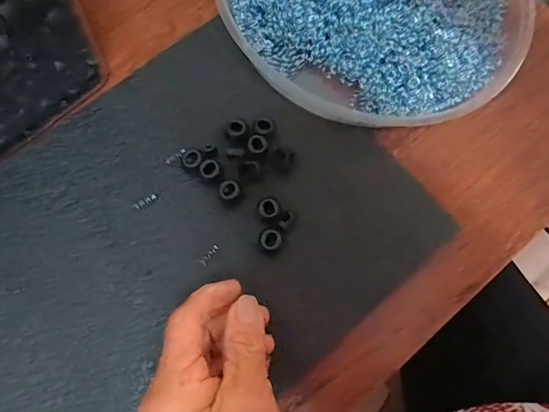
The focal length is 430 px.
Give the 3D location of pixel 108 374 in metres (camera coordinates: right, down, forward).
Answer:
(-0.104, 0.106, 0.271)

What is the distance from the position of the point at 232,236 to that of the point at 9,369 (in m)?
0.161

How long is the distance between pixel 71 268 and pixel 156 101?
133 mm

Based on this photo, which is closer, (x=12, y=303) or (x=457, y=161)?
(x=12, y=303)

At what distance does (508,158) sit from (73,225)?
0.325 m

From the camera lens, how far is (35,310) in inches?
11.12

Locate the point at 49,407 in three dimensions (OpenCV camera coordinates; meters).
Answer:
(-0.137, 0.123, 0.263)

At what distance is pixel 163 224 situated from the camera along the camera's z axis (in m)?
0.300

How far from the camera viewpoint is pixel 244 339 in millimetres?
223

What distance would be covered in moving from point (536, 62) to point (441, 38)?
0.101 meters

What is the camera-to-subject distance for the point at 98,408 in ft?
0.874

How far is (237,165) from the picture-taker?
30.3cm

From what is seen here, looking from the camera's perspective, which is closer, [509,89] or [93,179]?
[93,179]

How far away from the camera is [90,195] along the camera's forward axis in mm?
303

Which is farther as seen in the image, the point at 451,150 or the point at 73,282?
the point at 451,150

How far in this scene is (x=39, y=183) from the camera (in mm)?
305

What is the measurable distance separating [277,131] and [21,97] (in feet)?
0.565

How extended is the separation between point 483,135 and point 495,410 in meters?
0.216

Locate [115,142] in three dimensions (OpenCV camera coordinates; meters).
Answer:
(-0.115, -0.046, 0.313)

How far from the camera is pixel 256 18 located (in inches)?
12.76

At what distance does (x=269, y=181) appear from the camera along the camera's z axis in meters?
0.300
